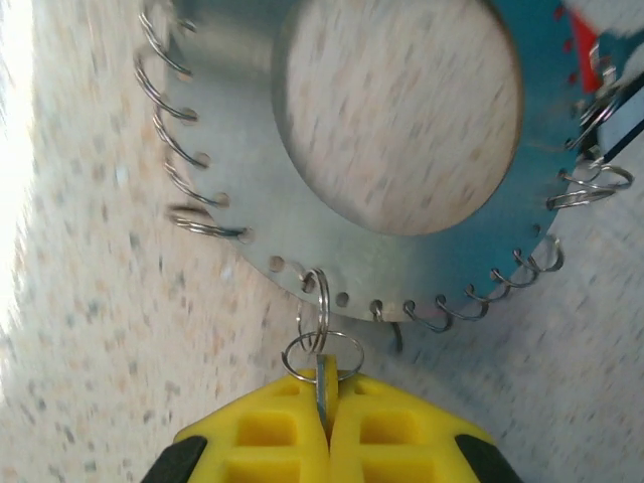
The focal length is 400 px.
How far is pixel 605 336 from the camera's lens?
0.170m

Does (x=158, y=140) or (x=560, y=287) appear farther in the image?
(x=560, y=287)

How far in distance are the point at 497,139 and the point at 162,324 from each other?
5.10 inches

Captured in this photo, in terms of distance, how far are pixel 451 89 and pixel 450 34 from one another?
0.057ft

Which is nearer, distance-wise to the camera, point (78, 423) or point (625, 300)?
point (78, 423)

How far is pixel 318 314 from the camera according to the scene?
0.133 m

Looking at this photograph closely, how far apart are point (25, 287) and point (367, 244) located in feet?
0.331

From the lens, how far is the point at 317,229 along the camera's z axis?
0.125m

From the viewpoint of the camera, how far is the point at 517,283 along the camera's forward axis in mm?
153

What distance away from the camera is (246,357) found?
0.423 ft

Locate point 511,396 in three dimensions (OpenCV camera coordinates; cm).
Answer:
(7.8, 6.2, 16.1)

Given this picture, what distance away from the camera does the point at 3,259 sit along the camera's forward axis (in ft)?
0.349

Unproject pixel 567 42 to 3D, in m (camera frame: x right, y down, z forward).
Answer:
(0.087, -0.072, 0.139)

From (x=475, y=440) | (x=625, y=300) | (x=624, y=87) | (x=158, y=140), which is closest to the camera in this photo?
(x=475, y=440)

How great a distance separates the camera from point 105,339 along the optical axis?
0.382 feet

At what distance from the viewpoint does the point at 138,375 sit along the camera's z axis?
12.1 cm
